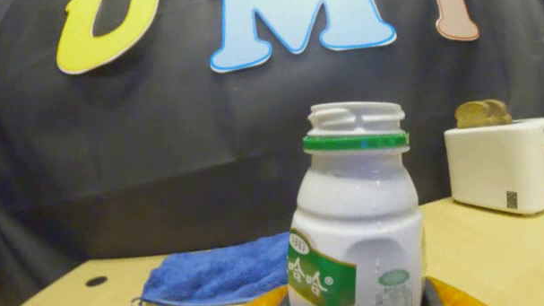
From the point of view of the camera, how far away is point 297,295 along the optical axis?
10.2 cm

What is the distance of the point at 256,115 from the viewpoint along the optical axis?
0.541 m

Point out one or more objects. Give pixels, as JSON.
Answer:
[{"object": "water bottle", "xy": [356, 263]}]

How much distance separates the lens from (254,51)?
533 millimetres

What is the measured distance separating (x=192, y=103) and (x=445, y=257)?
0.523m

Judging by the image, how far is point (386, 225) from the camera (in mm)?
85

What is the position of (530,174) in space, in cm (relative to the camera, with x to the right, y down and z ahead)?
(38.9, 3.7, 31.4)

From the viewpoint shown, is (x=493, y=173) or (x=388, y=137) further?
(x=493, y=173)

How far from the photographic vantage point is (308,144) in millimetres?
101

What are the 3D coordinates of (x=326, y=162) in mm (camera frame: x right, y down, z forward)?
(19, 4, 98)

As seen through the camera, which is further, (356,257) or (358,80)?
(358,80)

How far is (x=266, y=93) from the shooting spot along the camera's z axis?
0.538 m

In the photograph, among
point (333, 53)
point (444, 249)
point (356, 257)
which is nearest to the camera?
point (356, 257)

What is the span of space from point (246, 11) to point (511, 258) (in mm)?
662

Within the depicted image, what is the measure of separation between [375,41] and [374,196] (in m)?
0.544

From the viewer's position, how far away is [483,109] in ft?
1.340

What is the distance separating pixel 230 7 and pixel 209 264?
53.5 cm

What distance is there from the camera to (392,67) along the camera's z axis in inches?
20.99
